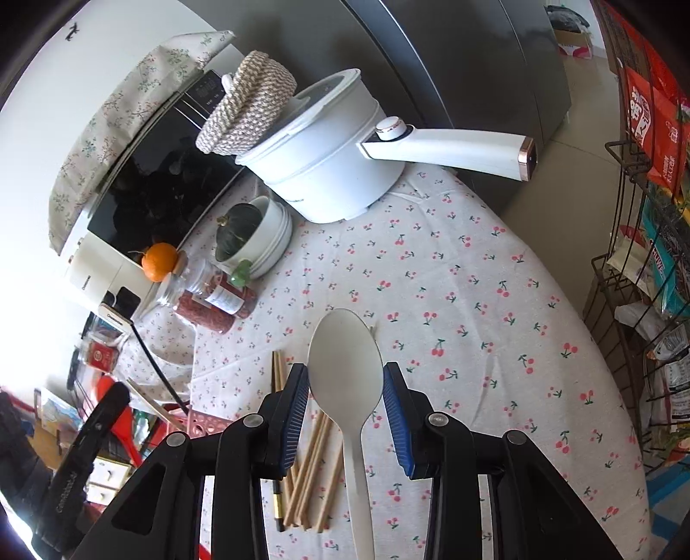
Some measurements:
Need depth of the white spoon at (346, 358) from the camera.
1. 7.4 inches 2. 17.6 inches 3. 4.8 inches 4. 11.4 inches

3

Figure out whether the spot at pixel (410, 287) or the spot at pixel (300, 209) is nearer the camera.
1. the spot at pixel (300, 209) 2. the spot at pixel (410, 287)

2

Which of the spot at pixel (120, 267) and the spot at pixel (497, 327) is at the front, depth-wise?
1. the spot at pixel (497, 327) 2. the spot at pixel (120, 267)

1

